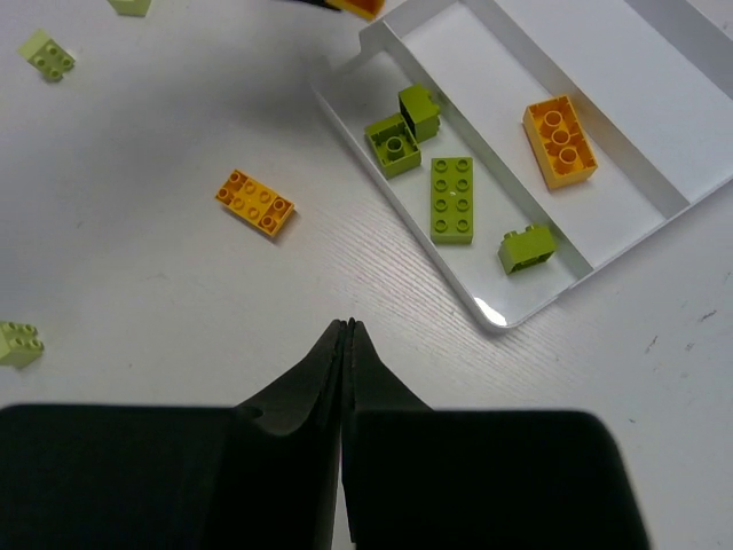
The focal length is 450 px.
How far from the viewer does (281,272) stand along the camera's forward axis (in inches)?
14.46

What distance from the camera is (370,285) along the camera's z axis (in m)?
0.354

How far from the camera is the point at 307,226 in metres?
0.373

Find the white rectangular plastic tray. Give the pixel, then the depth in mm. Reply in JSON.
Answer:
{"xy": [515, 57], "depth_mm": 376}

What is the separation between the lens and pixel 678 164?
1.106 feet

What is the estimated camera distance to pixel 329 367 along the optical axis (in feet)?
0.334

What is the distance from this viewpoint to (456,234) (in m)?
0.331

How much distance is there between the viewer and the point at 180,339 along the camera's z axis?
14.46 inches

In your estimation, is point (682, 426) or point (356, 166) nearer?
point (682, 426)

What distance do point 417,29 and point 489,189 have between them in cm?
16.6

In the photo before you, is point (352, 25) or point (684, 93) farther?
point (352, 25)

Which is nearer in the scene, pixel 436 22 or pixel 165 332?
pixel 165 332

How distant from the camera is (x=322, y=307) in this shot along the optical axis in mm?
356

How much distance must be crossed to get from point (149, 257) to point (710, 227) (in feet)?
1.465

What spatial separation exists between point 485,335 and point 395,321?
0.067 metres

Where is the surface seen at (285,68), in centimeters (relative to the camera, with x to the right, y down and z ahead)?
(-7.5, -19.7, 41.1)

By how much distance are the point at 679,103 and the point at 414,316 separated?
267 millimetres

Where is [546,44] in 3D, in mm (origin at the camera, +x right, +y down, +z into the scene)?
(152, -201, 375)
